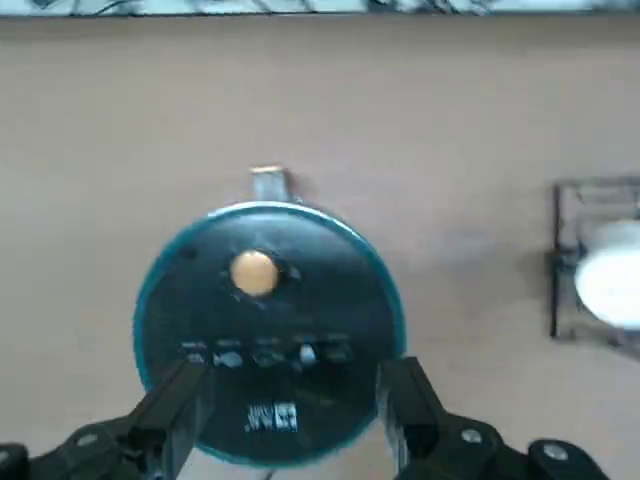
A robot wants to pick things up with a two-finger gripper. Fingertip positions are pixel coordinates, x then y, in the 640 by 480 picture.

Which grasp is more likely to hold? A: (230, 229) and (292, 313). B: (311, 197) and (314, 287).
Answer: A

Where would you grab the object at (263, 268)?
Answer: [[223, 270], [295, 271]]

